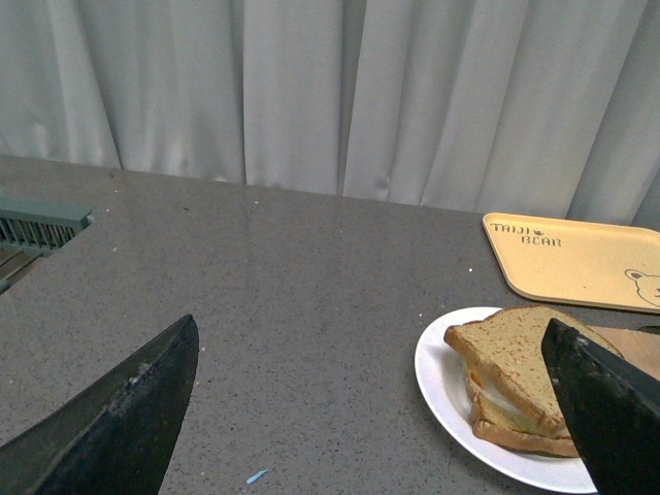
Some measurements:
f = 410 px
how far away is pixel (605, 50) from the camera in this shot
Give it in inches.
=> 22.3 in
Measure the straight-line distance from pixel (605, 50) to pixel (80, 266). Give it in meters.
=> 0.774 m
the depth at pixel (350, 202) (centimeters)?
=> 74.7 cm
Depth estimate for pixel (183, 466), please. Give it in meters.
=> 0.324 m
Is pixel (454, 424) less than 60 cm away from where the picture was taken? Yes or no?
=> Yes
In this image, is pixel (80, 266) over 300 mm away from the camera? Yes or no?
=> Yes
